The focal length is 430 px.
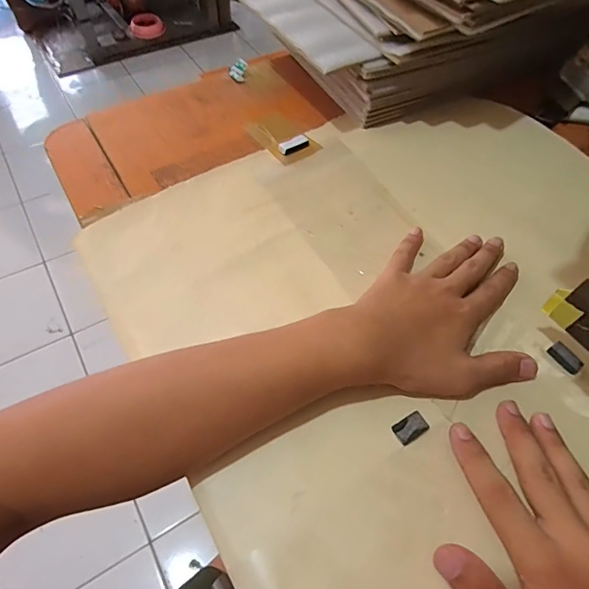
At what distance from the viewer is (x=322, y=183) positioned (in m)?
0.421

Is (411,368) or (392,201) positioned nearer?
(411,368)

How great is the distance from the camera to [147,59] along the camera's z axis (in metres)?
2.450

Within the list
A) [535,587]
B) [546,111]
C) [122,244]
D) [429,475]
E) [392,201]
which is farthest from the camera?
[546,111]

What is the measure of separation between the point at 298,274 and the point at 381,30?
0.861 ft

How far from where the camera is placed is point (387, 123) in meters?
0.482

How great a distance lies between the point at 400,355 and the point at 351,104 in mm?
327

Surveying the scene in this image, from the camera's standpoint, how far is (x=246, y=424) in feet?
0.846

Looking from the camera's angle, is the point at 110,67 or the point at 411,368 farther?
the point at 110,67

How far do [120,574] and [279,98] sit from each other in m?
1.050

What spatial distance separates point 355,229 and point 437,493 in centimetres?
22.5

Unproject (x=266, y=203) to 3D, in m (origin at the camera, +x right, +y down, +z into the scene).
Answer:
(-0.027, -0.086, 0.401)

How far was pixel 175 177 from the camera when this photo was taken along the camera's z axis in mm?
425

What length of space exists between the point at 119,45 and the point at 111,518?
2.411 m

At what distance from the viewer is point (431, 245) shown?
384 mm

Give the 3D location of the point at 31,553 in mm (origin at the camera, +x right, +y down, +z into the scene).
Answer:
(-578, 567, 939)

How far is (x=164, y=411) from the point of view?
0.782ft

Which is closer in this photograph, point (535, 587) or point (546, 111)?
point (535, 587)

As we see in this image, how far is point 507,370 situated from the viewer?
299 mm

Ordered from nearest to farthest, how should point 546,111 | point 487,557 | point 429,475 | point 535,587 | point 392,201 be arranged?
1. point 535,587
2. point 487,557
3. point 429,475
4. point 392,201
5. point 546,111

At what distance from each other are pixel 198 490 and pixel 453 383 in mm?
179

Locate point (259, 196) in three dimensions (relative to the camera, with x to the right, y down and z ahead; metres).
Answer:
(-0.033, -0.093, 0.406)

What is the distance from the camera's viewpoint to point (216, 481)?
0.272 meters
